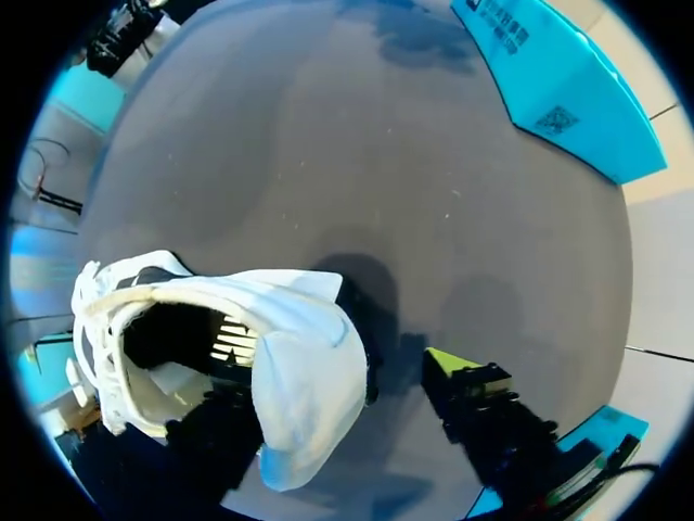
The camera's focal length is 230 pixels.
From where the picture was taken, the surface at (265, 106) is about 6.3 inches away.
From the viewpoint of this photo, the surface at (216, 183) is 6.1 inches away.
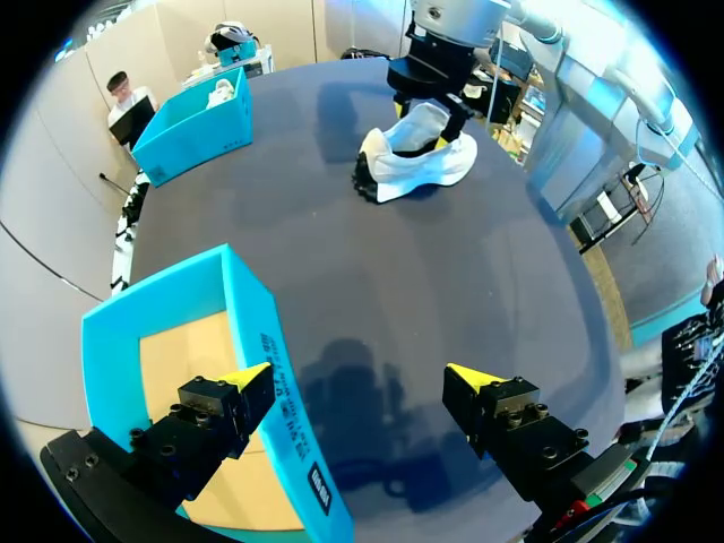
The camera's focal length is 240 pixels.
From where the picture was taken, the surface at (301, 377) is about 11.4 inches away.
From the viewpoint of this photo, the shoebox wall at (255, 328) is 8.4 inches away.
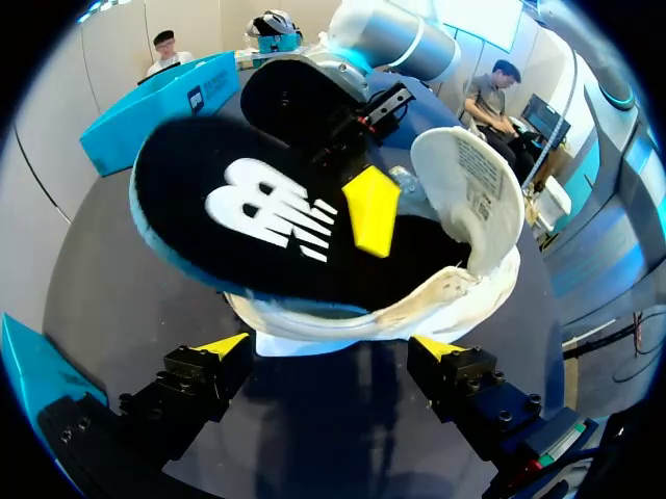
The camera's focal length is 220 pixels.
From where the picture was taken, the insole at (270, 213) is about 2.8 inches away.
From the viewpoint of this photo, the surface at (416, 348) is 3.9 inches away.
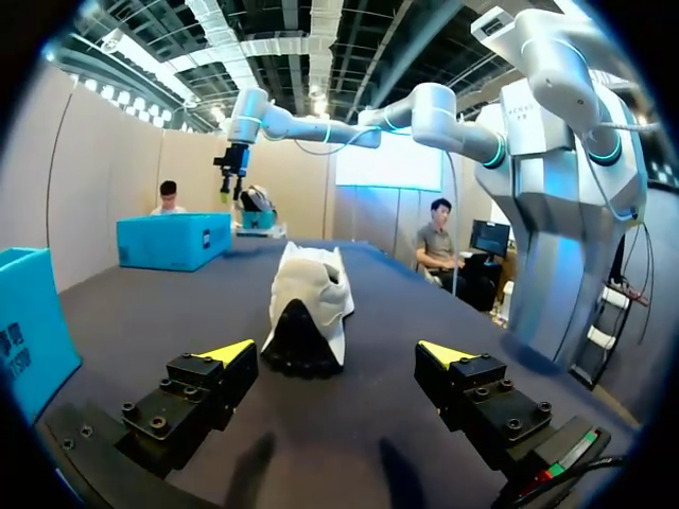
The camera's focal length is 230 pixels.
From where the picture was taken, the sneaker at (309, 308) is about 8.0 inches away.
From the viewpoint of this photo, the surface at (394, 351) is 10.6 inches away.
